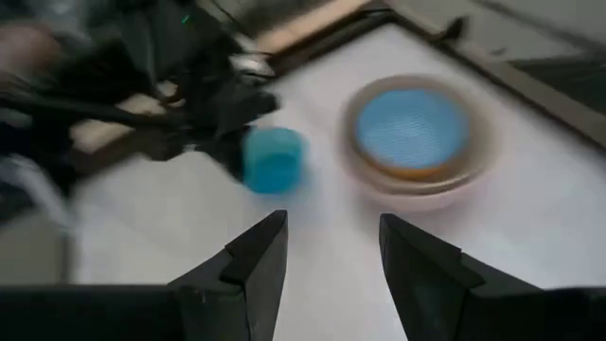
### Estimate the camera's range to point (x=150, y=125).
57.1 centimeters.

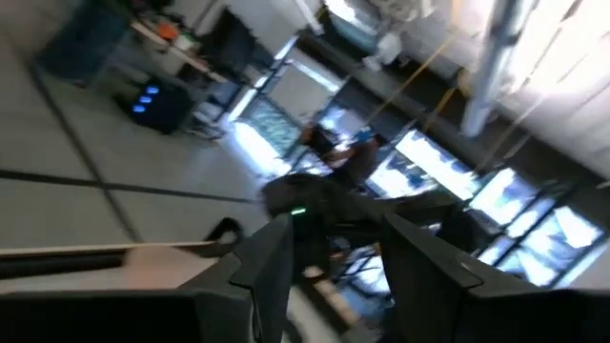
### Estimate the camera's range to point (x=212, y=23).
343.4 centimeters.

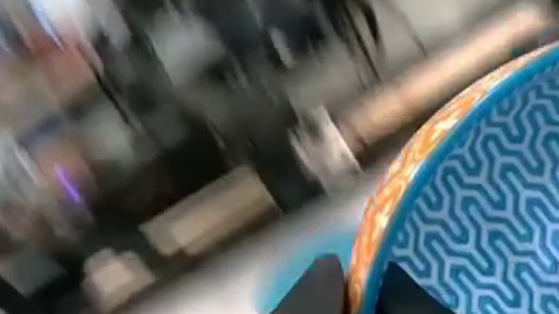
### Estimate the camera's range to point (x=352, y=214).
58.0 centimeters.

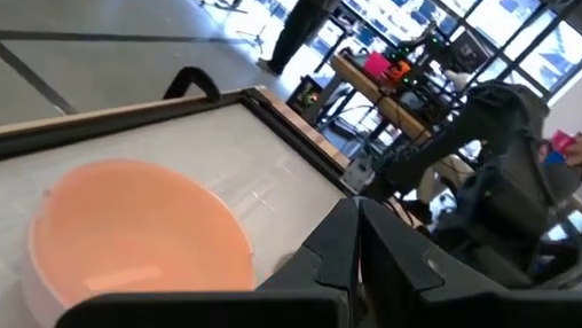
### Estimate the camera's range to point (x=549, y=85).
338.9 centimeters.

